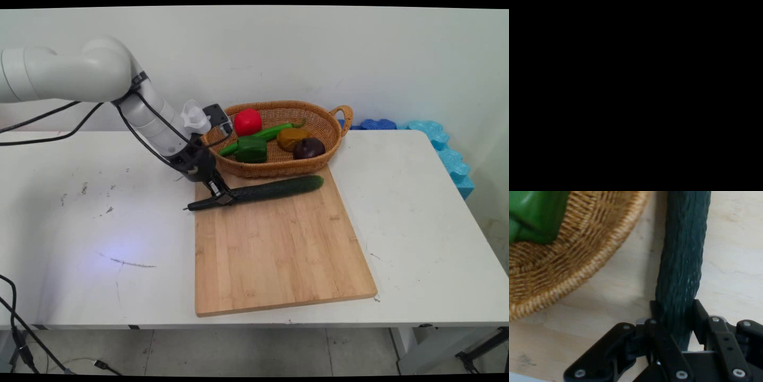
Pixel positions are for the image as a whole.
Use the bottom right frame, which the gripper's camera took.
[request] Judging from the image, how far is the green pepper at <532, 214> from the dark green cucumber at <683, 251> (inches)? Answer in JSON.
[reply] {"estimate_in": 4.3}
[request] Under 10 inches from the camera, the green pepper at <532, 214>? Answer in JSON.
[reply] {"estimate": true}
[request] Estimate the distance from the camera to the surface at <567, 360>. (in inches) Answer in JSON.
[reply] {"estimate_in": 8.2}
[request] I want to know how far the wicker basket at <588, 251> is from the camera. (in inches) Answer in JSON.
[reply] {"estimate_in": 8.1}
